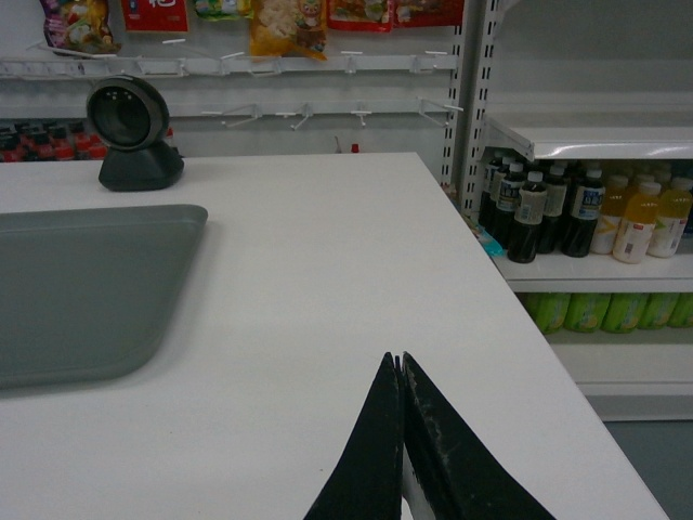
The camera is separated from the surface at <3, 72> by 104.5 centimeters.
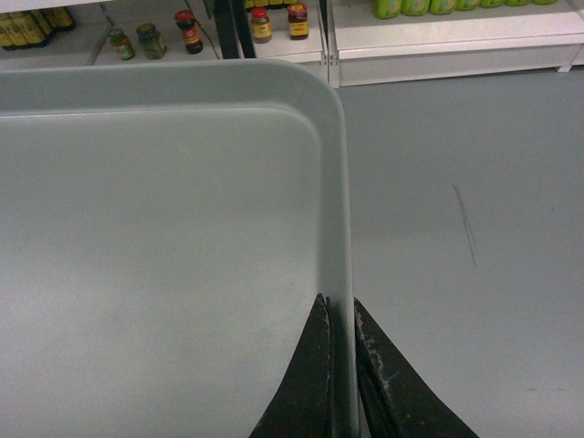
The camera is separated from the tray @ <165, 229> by 12.3 centimeters.
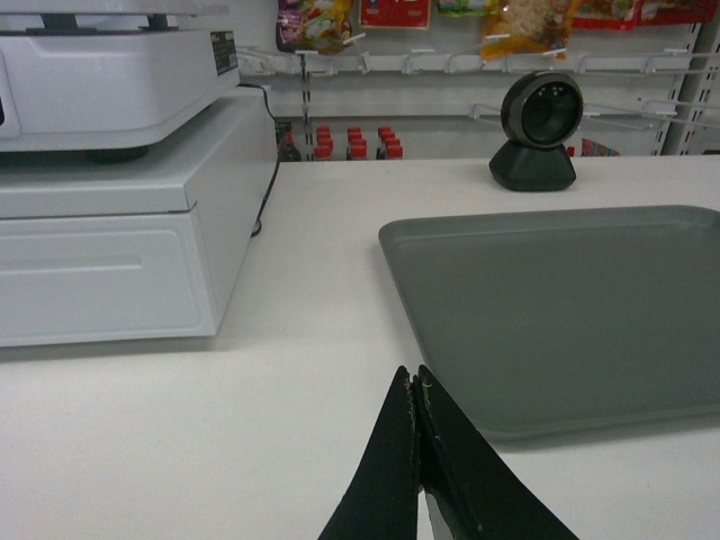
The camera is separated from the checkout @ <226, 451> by 22.6 centimeters.
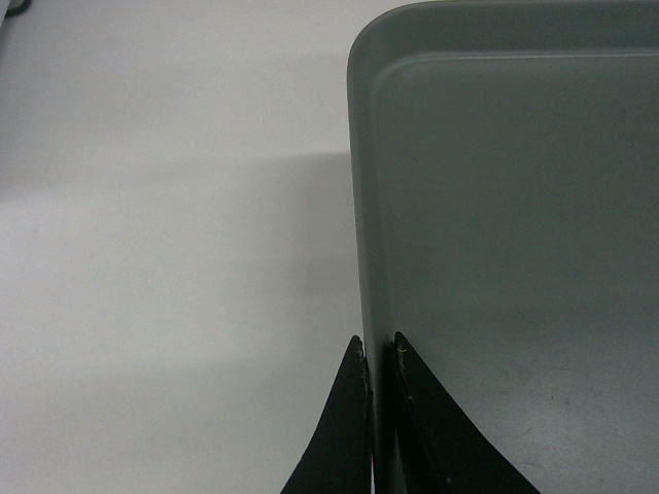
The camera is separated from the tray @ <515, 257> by 11.4 centimeters.
